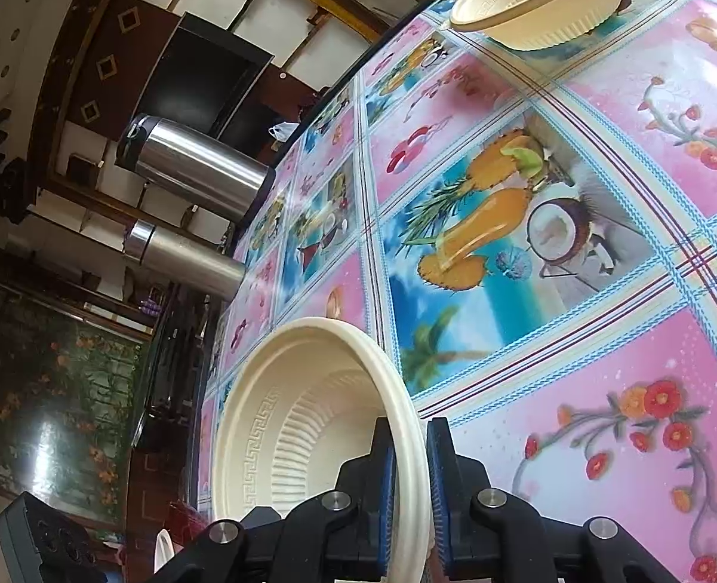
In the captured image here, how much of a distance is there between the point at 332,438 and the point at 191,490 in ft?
1.179

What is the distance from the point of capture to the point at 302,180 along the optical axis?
1.587 feet

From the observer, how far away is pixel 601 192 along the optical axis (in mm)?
122

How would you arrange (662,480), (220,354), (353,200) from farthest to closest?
(220,354) → (353,200) → (662,480)

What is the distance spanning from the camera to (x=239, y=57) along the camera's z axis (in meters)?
1.861

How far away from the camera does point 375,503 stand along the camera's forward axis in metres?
0.078

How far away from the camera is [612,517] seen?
2.90 inches

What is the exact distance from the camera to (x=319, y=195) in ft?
1.258

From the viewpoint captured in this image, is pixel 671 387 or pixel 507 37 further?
pixel 507 37

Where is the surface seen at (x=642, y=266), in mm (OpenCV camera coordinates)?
(96, -12, 98)

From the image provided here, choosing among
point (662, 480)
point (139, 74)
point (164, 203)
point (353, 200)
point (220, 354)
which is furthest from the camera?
point (164, 203)

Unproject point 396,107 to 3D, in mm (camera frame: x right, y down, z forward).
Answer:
(31, -180, 326)

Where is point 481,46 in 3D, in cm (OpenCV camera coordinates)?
(9.5, -21.3, 25.2)

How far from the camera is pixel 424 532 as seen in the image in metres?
0.082

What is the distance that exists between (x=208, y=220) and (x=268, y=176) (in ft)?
8.383

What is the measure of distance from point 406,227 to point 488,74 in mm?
136

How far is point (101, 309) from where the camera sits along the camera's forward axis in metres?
2.993

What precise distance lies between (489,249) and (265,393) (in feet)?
0.436

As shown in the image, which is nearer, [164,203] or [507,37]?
[507,37]

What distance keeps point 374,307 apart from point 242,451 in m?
0.112

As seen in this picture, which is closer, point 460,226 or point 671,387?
point 671,387

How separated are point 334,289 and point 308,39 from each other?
2325 millimetres

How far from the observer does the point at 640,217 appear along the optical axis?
104mm
